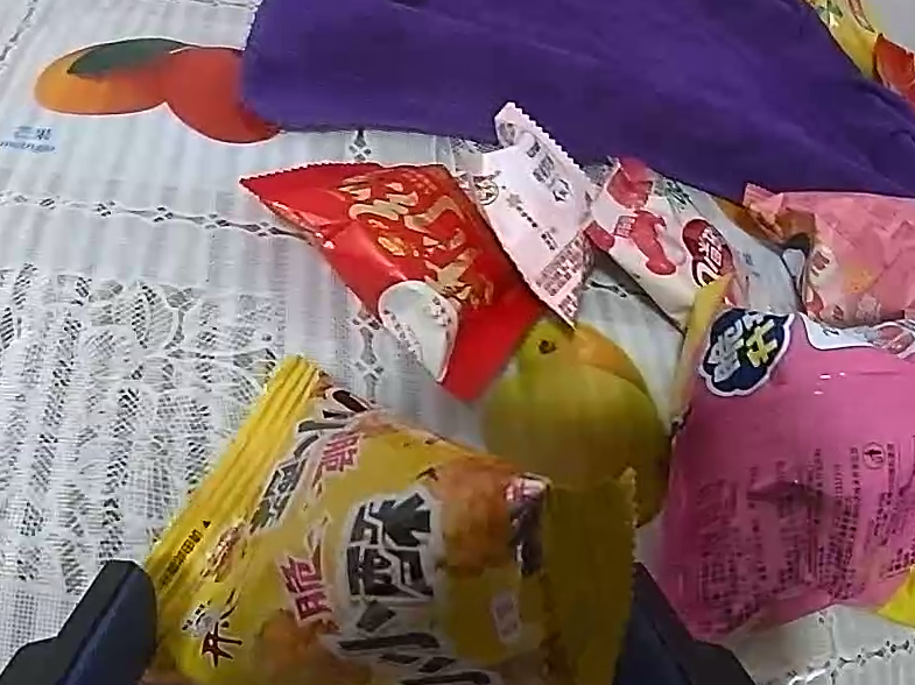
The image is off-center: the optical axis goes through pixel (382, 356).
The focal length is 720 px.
Q1. How many millimeters is the red packet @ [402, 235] from the camera along each axis? The axes are x right, y down, z forward; give signed x, y, z.
A1. (6, -36, 165)

